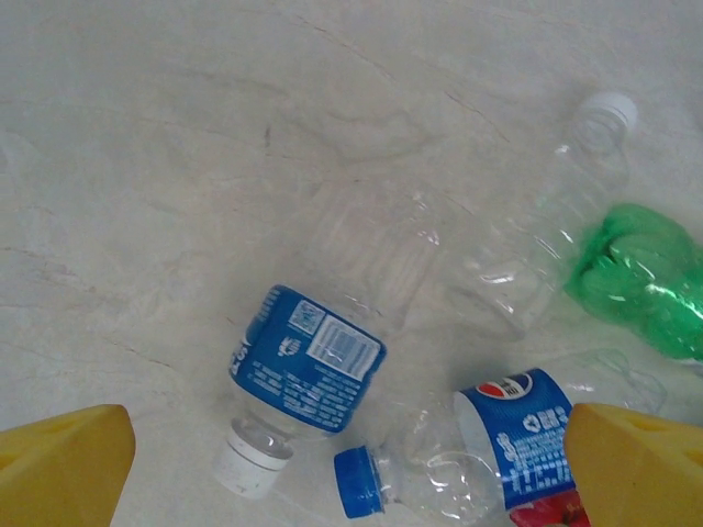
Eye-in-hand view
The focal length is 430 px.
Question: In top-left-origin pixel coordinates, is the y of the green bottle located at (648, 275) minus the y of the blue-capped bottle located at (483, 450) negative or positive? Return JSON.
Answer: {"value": "negative"}

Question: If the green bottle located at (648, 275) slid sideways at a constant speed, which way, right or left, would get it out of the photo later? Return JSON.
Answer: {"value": "left"}

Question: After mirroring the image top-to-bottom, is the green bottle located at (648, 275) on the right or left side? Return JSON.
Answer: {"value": "right"}

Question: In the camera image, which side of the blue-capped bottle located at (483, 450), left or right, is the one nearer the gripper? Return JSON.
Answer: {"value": "left"}

